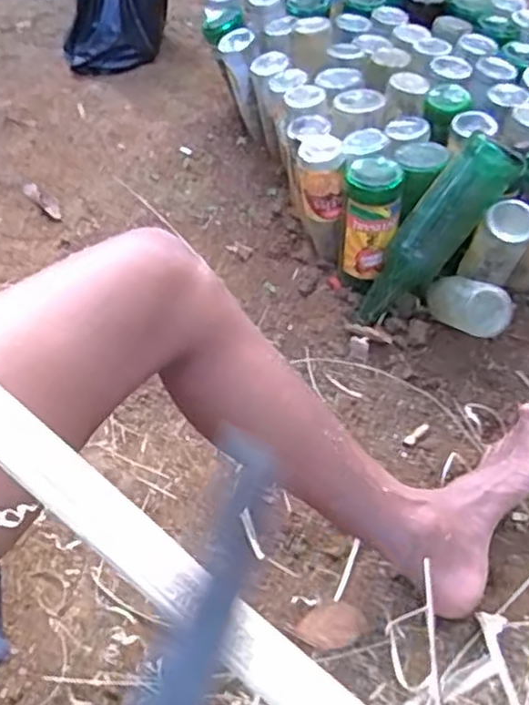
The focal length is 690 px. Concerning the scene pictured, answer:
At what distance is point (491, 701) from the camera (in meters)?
0.675

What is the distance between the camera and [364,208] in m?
0.841

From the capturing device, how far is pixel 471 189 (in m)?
0.820

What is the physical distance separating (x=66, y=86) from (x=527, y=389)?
108.1cm

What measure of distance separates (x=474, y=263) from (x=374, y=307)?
0.134 meters

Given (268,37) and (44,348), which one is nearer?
(44,348)

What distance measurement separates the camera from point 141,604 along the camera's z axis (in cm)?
72.3

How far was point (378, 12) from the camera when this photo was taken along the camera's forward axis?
110.8 cm

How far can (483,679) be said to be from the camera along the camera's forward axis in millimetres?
686

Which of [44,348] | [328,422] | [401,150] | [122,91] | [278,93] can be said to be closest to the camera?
[44,348]

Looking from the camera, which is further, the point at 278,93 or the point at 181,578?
the point at 278,93

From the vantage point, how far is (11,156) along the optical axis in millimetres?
1243

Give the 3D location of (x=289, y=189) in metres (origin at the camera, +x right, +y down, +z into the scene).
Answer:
(0.038, -0.259, 1.077)

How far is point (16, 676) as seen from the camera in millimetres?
680

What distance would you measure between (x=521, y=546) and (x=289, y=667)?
50.0 centimetres

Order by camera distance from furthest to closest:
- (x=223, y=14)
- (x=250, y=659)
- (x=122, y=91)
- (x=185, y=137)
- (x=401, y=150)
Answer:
1. (x=122, y=91)
2. (x=185, y=137)
3. (x=223, y=14)
4. (x=401, y=150)
5. (x=250, y=659)

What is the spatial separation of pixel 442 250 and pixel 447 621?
16.11 inches

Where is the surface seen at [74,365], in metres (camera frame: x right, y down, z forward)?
(-0.143, 0.009, 0.514)

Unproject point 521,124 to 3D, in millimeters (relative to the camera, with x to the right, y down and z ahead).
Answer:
(335, -301, 904)

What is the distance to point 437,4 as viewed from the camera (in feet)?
3.615

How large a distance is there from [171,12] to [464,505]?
1.389m

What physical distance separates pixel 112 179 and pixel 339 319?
0.505 meters

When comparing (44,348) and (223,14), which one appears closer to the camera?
(44,348)
